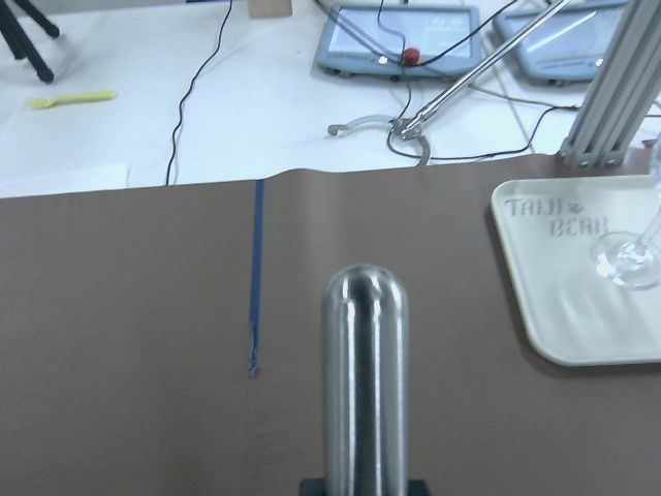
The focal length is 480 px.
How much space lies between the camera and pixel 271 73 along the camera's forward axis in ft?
2.988

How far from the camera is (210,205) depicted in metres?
0.559

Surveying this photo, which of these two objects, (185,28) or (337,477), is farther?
(185,28)

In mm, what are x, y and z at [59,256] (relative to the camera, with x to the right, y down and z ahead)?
(-294, 7, 520)

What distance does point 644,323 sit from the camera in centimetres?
44.8

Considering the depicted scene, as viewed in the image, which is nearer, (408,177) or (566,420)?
(566,420)

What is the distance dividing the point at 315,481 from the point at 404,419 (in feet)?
0.094

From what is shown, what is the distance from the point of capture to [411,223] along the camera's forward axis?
20.93 inches

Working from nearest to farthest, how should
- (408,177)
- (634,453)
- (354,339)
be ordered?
(354,339), (634,453), (408,177)

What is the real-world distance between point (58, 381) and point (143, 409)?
3.48 inches

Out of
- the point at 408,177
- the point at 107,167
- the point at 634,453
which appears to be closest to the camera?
the point at 634,453

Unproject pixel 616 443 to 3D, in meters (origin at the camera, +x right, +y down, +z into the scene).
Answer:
(0.229, 0.155, 0.385)

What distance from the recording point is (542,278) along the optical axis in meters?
0.481

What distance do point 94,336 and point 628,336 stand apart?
0.500 metres

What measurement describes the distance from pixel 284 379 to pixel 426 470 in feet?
0.455

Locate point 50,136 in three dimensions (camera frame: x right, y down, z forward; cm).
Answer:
(-48.4, -19.6, 82.5)

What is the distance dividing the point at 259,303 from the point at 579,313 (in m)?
0.308

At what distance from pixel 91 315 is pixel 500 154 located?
61.4 centimetres

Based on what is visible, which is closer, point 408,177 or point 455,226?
point 455,226

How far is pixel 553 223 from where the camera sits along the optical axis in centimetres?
52.3

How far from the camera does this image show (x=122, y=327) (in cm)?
46.5

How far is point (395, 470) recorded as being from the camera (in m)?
0.103

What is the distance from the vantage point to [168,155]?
0.782 meters
